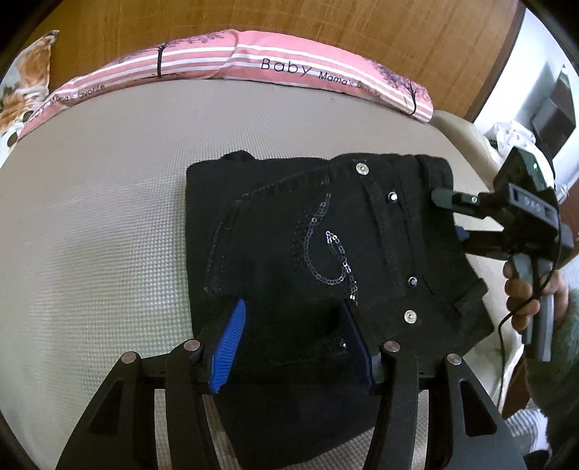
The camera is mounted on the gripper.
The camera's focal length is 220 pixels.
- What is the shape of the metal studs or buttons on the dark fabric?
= Small and round
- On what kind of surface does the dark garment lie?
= It lies on a padded, beige surface resembling a mattress.
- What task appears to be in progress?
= A garment appears to be being handled or folded with grippers.
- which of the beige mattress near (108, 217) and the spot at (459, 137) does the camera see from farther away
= spot at (459, 137)
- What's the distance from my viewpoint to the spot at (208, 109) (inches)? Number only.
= 10.0
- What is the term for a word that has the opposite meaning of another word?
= An antonym
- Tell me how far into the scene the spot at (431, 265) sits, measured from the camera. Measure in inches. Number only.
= 6.4
